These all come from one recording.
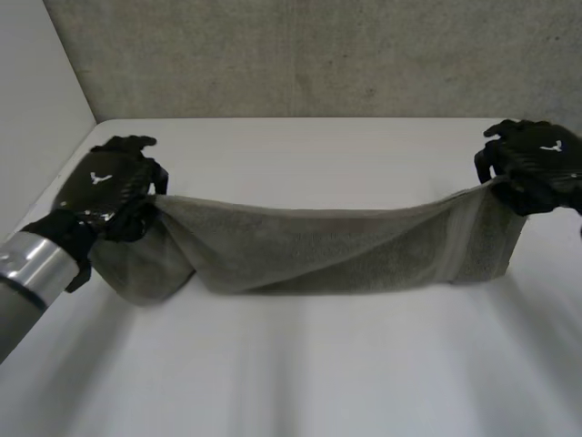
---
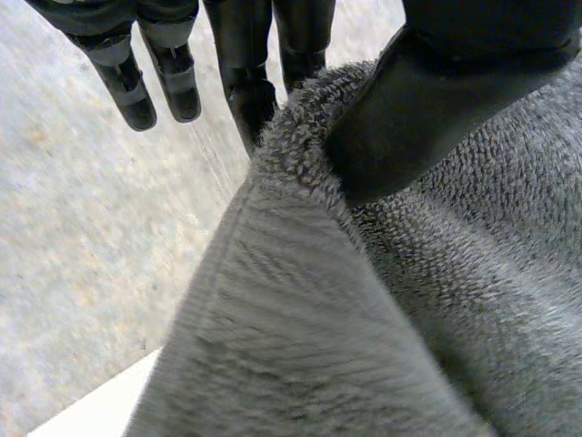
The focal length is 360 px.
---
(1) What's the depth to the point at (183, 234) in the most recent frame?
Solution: 0.663m from the camera.
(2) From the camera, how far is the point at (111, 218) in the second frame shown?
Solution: The camera is 0.609m from the point at (111, 218) in the second frame shown.
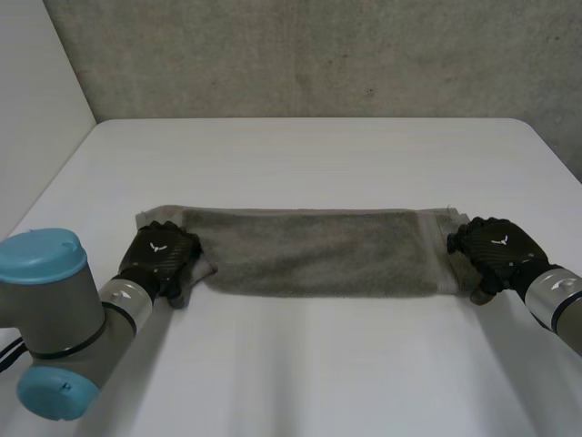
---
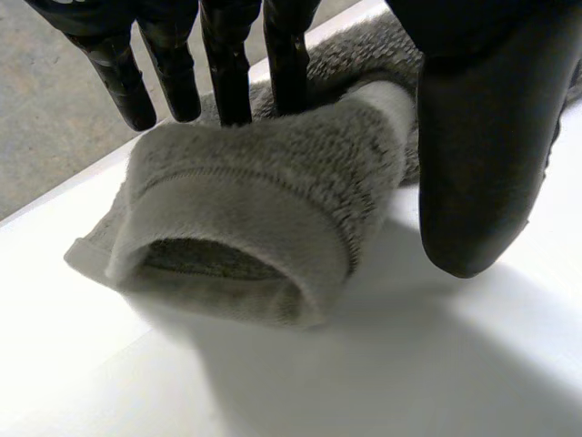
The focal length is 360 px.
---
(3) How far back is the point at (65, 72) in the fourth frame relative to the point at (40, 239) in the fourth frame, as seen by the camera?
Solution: About 0.212m.
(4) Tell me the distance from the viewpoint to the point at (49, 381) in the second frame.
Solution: About 0.560m from the camera.
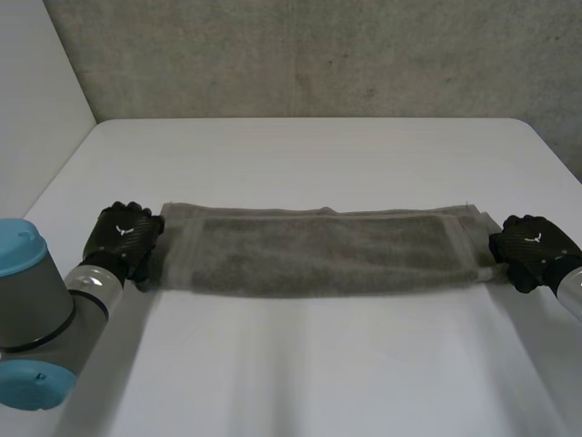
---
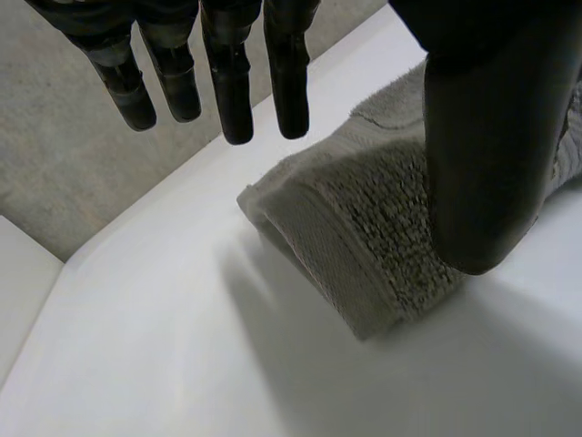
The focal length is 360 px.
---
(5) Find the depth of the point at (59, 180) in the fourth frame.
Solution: Approximately 0.589m.
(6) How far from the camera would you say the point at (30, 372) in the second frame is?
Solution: 0.549m or so.
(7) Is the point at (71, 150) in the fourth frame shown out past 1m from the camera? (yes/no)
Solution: No.
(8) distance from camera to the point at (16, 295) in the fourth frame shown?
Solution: 0.254m or so.
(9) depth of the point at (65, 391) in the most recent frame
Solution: Close to 0.259m.
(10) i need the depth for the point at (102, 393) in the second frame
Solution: About 0.554m from the camera.
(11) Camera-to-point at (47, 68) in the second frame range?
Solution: Around 0.562m.
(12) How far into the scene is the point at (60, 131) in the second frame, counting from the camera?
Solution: 0.577m or so.
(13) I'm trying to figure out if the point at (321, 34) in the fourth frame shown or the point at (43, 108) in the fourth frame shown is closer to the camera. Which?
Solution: The point at (43, 108) in the fourth frame shown sits closer.
